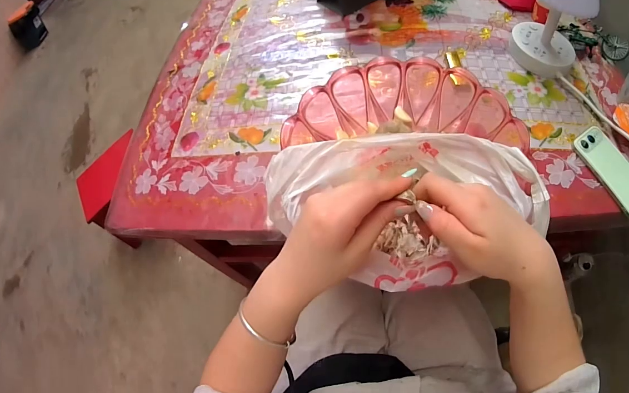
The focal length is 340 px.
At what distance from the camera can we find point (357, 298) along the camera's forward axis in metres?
0.503

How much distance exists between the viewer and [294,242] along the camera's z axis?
0.852ft

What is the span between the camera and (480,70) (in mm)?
497

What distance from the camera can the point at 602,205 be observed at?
1.182 feet

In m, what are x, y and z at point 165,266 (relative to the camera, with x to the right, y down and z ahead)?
(-0.511, 0.235, 1.070)

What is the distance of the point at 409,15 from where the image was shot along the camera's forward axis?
0.590m

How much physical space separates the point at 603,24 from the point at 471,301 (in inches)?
25.60

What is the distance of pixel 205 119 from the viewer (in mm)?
548

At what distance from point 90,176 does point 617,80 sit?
4.654 feet

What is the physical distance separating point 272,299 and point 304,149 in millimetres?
149

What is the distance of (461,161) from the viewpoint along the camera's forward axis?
13.31 inches

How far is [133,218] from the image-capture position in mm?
492

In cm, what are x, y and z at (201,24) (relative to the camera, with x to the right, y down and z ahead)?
(-27.5, -39.2, 69.7)

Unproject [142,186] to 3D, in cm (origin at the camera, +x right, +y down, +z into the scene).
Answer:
(-28.3, -1.4, 51.2)

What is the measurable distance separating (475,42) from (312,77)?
30.6cm

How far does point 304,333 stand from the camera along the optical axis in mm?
491

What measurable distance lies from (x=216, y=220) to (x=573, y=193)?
507 millimetres
